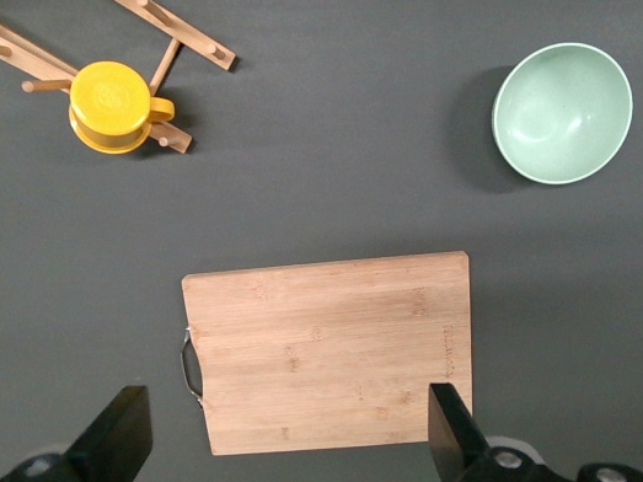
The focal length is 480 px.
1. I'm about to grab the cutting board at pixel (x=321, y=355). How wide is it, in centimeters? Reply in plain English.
Measured across, the cutting board at pixel (x=321, y=355) comes to 32.5 centimeters.
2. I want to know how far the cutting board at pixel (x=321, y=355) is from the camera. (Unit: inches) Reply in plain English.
The distance between the lens and the cutting board at pixel (x=321, y=355) is 22.5 inches.
